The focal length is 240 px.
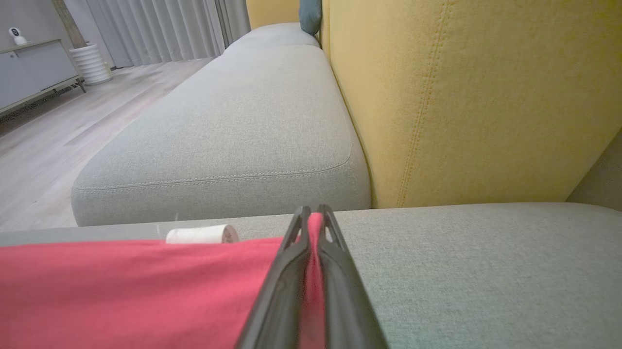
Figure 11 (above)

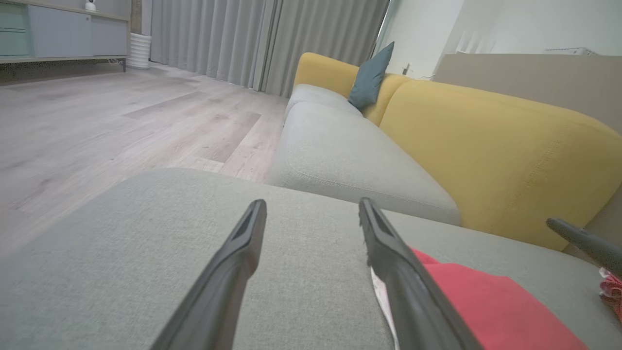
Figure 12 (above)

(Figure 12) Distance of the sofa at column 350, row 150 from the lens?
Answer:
It's roughly 30.0 inches from the lens.
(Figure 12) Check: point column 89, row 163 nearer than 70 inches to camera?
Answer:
Yes
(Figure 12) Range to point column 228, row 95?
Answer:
Somewhere near 104.6 inches.
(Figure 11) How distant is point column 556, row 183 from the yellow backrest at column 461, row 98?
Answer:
It comes to 8.7 inches.
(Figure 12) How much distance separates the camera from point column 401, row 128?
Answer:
The camera is 50.9 inches from point column 401, row 128.
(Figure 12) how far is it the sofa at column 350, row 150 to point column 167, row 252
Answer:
About 24.0 inches.
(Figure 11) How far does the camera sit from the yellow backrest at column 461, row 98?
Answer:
I'd say 10.2 inches.
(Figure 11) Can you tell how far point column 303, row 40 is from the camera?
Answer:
Estimated at 51.3 inches.
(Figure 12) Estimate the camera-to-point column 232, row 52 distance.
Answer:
Roughly 127.5 inches.
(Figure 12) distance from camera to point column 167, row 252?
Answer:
The camera is 9.8 inches from point column 167, row 252.
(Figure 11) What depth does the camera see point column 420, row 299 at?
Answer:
Approximately 6.8 inches.
